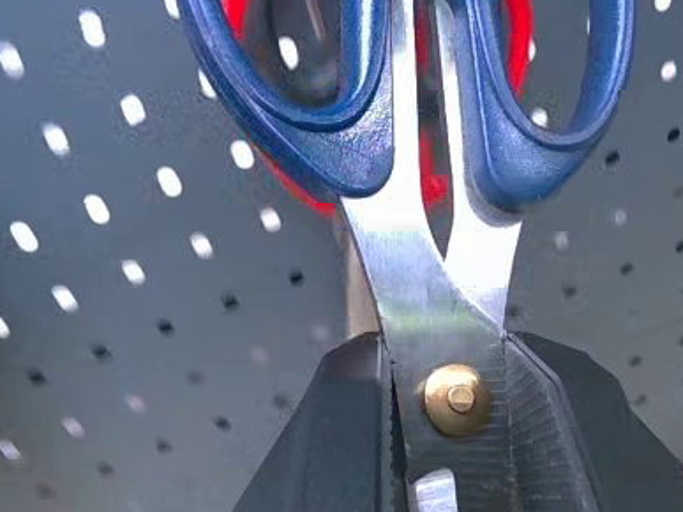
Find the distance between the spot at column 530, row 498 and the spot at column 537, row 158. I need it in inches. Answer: 1.8 inches
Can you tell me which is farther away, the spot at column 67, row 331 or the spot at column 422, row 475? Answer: the spot at column 67, row 331
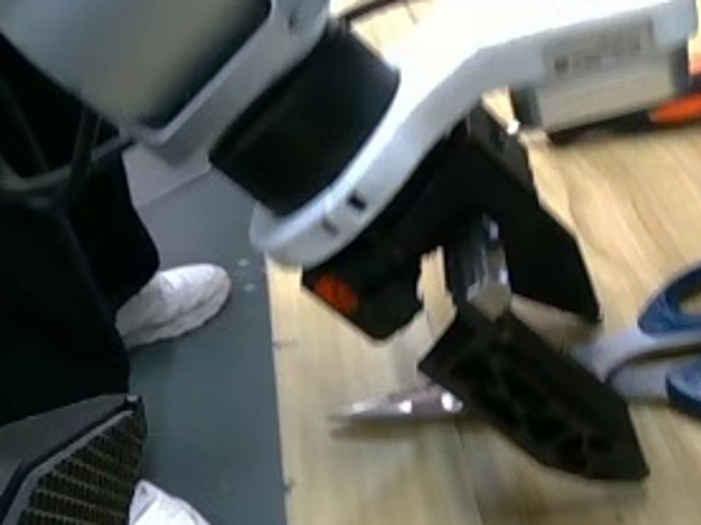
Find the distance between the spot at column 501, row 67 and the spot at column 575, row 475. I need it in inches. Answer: 4.6 inches
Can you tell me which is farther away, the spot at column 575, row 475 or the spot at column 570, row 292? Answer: the spot at column 570, row 292
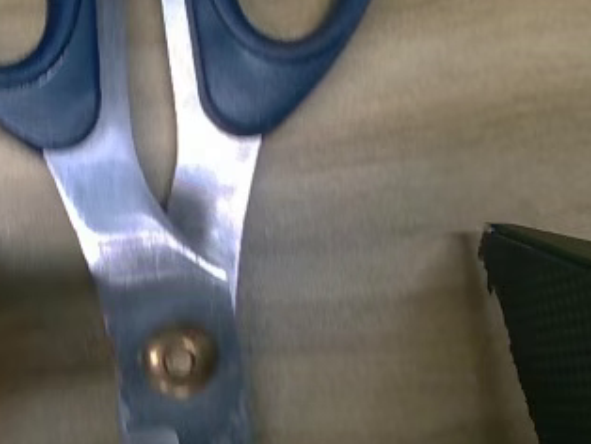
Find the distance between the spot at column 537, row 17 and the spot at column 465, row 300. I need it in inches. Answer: 1.9 inches
